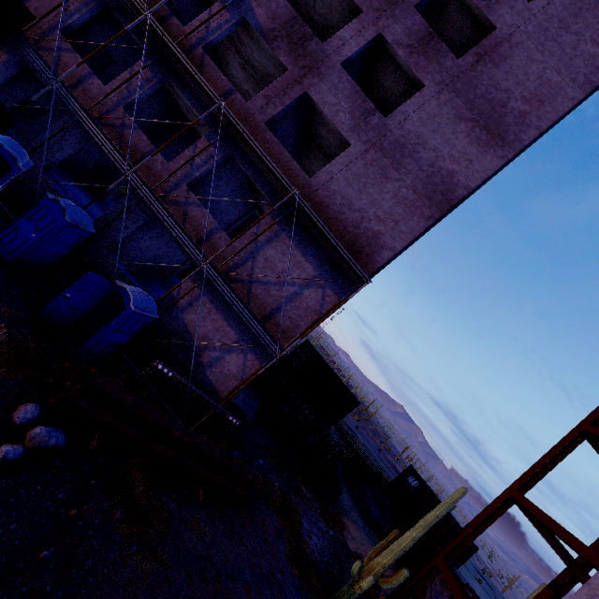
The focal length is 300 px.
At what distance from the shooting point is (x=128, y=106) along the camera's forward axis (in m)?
12.1

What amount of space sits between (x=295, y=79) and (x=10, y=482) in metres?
14.8

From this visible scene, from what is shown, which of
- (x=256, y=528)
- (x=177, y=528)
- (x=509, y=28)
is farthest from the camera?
(x=509, y=28)

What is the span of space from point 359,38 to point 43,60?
12.4 m

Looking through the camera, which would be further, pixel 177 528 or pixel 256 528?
pixel 256 528

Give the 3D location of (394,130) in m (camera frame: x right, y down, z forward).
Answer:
(3.89, -6.91, 12.25)

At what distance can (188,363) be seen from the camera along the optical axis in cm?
1165

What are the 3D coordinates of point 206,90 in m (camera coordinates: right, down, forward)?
(-3.46, -7.76, 11.12)

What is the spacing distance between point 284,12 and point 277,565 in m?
20.5

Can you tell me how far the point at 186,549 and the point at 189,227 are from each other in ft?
33.2

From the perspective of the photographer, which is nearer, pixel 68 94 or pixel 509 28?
pixel 68 94

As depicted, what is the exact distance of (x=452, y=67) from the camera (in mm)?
12422

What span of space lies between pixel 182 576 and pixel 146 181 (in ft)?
41.0

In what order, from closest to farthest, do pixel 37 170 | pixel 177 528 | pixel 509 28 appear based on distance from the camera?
pixel 177 528 → pixel 37 170 → pixel 509 28

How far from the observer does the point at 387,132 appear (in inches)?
482

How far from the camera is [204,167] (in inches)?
471

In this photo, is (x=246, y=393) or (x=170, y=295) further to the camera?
(x=246, y=393)

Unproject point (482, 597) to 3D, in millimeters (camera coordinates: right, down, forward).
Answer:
(38775, 63171, 63469)

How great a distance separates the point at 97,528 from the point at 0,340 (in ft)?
15.0

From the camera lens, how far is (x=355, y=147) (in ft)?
39.9

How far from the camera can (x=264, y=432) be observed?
55.4ft

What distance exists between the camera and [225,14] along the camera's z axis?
12.2 m

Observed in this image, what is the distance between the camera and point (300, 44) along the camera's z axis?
40.2 ft
